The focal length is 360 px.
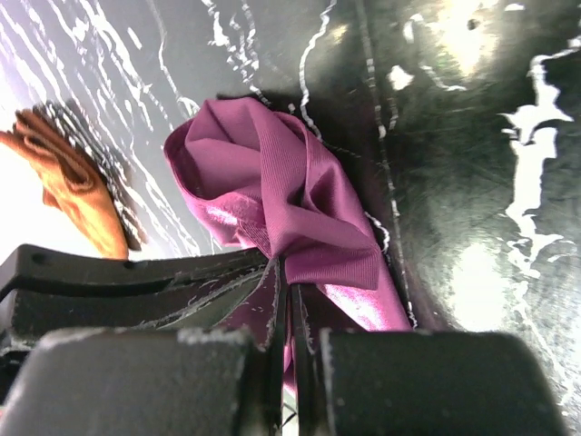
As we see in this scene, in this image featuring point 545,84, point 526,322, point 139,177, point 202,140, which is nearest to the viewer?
point 545,84

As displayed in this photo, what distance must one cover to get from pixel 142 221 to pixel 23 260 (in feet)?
0.809

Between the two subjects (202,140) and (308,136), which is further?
(202,140)

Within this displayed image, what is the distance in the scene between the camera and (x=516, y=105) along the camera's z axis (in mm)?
87

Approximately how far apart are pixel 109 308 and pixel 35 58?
27.3cm

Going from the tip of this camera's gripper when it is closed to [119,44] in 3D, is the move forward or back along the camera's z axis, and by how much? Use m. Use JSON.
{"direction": "forward", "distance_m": 0.041}

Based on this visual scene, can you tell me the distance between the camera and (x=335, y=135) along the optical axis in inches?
5.13

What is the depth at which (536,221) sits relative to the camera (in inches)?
3.94

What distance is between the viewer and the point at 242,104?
5.73 inches

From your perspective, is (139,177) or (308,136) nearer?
(308,136)

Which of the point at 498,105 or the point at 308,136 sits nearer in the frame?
the point at 498,105

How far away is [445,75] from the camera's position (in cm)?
9.3

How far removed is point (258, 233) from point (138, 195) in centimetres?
22.3

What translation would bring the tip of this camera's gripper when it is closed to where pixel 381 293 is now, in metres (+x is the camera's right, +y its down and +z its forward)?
(0.040, 0.012, 0.005)

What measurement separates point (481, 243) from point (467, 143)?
36mm

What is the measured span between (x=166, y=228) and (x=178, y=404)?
0.316 meters

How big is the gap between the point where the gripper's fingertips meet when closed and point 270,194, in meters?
0.038

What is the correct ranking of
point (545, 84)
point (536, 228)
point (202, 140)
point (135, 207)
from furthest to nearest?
point (135, 207)
point (202, 140)
point (536, 228)
point (545, 84)

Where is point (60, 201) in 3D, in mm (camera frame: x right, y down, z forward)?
(-299, -26, 451)

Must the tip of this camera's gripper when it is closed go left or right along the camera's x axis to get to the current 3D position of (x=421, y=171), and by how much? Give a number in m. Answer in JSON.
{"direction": "right", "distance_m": 0.043}

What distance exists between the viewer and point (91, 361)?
32mm

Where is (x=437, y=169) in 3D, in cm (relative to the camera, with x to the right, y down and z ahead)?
(4.5, -1.6, 11.1)

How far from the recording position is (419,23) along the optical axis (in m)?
0.090

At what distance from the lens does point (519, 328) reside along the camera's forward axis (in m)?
0.127

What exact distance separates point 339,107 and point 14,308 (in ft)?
0.396

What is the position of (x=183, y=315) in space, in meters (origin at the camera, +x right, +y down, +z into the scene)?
(-0.042, 0.036, 0.135)

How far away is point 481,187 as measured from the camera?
0.345ft
